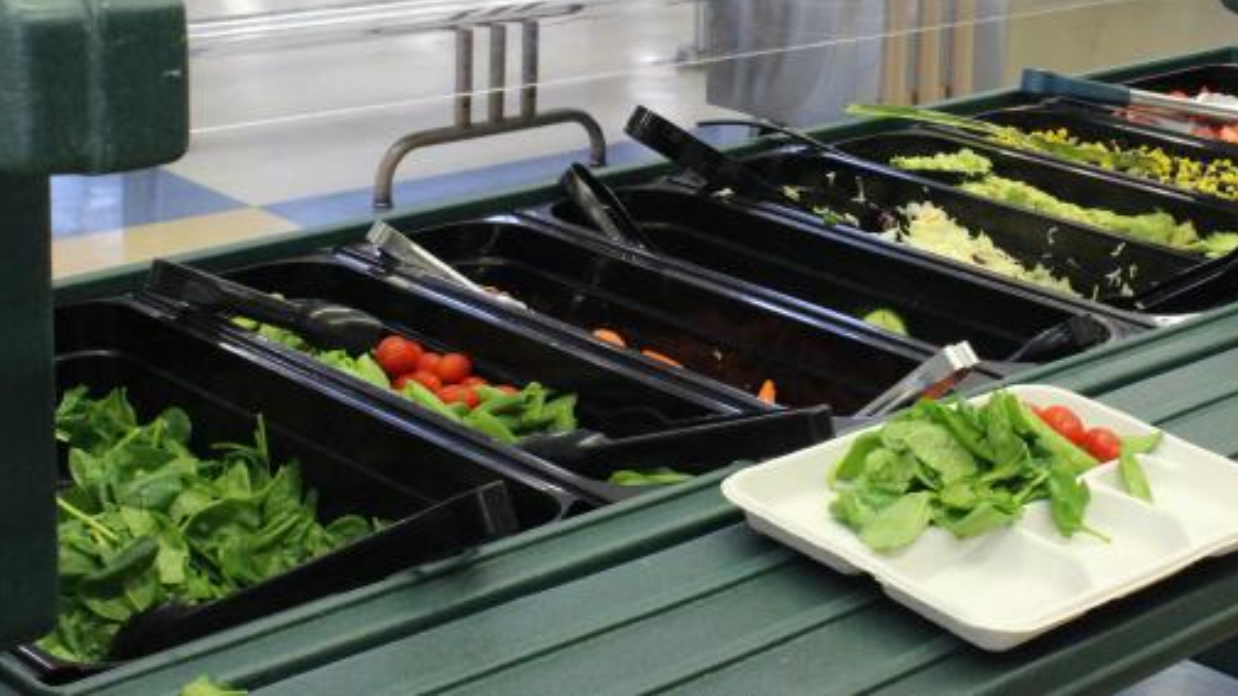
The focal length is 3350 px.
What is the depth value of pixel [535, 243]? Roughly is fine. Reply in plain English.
7 feet.
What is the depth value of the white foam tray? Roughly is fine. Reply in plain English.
6 feet.
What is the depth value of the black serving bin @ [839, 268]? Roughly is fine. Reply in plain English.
7 feet.
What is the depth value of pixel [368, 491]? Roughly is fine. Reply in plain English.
6 feet.
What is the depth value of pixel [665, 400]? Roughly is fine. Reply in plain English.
6 feet.
